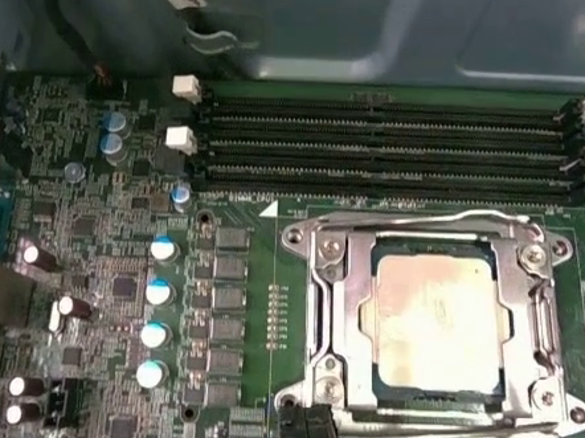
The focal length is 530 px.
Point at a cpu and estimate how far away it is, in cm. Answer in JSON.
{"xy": [433, 316], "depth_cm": 17.0}
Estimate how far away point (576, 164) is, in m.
0.18
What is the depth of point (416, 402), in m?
0.17
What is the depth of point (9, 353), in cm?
17.4
